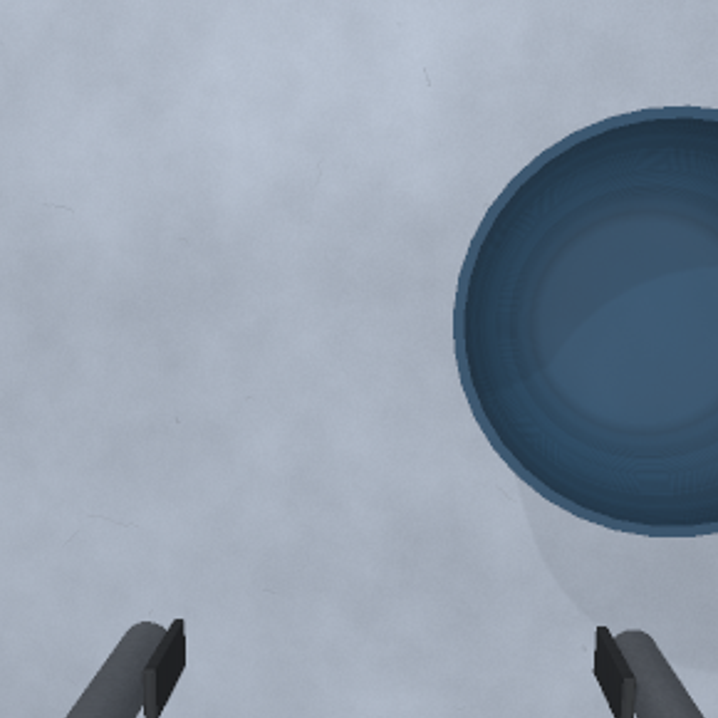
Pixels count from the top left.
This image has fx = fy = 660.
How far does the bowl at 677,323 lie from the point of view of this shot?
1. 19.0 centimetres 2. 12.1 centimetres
1
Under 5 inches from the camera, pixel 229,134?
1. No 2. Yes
1
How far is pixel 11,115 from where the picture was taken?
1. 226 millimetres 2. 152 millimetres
1
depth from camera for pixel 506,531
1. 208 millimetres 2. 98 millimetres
1
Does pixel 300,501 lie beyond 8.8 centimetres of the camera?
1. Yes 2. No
1
